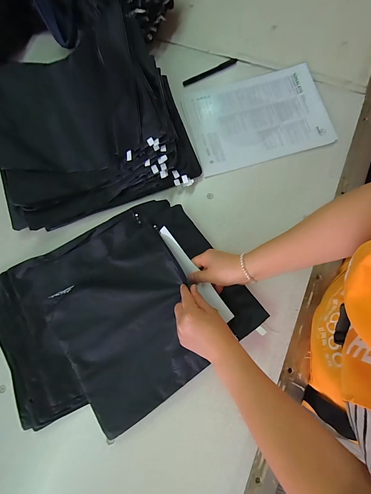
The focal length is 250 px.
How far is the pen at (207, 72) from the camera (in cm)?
59.1
